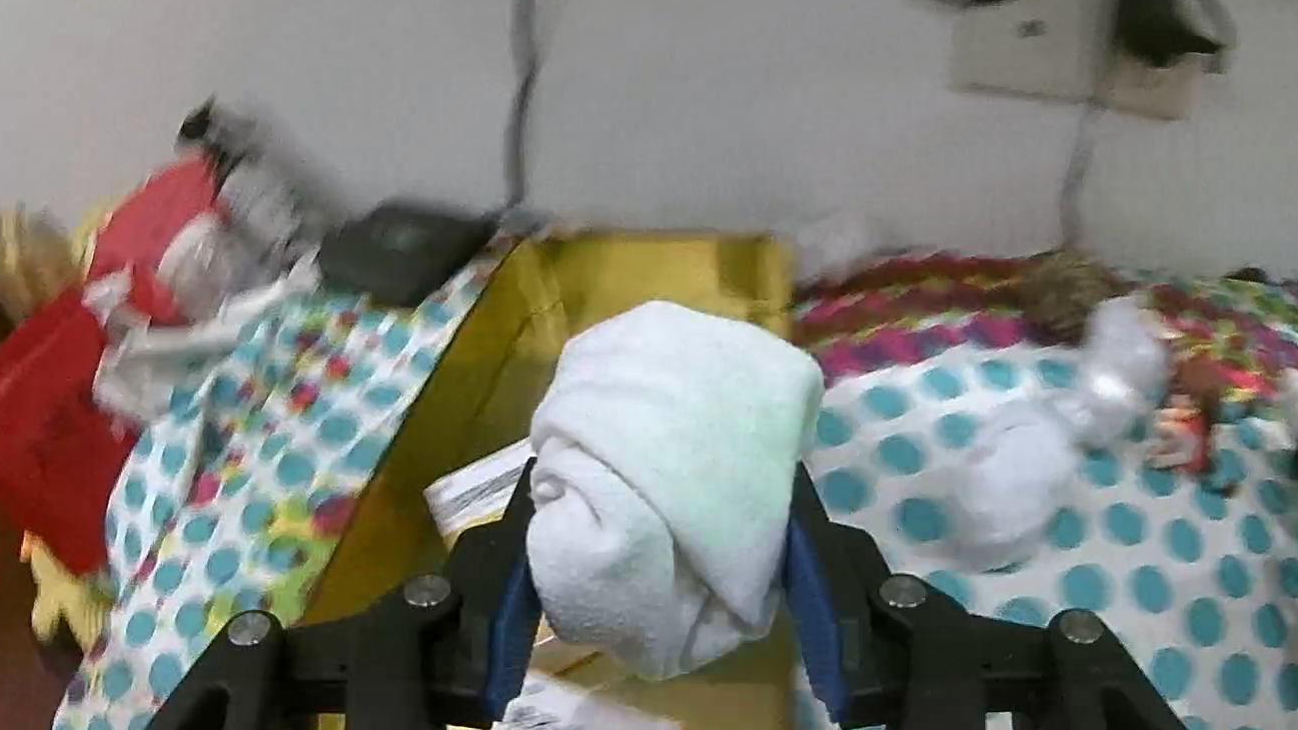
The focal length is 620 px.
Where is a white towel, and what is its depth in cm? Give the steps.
Pixel: (670, 428)
Edges: (535, 463), (786, 518)
Size in pixels = sqrt((786 - 535)^2 + (518 - 463)^2) = 257 px
True size ≈ 4.2 cm
Distance = focal length * true size / size in pixels = 620 * 4.2 / 257 = 10.1 cm
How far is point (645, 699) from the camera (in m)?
0.18
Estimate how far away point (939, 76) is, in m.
0.33
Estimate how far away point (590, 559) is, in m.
0.08
